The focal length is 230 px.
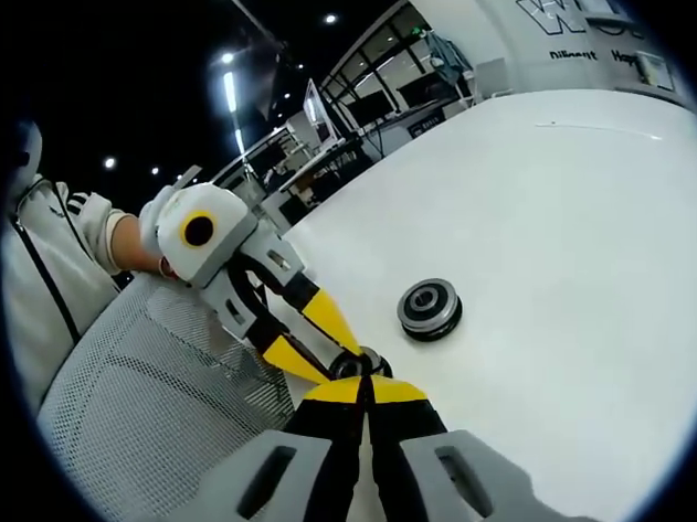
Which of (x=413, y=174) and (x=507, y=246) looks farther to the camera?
(x=413, y=174)

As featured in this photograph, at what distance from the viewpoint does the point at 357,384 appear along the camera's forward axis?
9.4 centimetres

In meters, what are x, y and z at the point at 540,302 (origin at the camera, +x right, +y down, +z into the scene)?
(0.118, 0.025, 0.107)

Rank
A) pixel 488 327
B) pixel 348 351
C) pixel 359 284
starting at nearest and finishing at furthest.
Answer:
pixel 488 327, pixel 348 351, pixel 359 284

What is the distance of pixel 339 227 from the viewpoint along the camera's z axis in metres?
0.401

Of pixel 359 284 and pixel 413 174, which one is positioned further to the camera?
pixel 413 174

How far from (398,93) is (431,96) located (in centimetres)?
153.5

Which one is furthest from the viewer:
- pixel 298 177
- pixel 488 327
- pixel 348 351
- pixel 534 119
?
pixel 298 177

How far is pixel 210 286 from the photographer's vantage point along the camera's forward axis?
16.7 centimetres

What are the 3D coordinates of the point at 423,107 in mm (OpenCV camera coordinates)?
(700, -1478, 1808)

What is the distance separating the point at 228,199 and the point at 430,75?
3300 mm

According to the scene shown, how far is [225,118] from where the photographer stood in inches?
128.98

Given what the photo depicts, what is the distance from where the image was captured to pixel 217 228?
14.8 centimetres

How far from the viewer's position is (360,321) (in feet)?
0.641

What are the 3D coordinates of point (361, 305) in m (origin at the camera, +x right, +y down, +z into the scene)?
(0.012, 0.040, 0.212)

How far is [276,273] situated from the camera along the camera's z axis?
163 millimetres

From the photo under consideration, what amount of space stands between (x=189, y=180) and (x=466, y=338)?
560.4 cm

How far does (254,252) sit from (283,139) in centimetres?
536.5

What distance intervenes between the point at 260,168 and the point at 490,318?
418.9 cm

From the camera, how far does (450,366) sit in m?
0.118

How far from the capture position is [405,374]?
13.2cm

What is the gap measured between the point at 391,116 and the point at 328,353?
2.921m

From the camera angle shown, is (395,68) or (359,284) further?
(395,68)
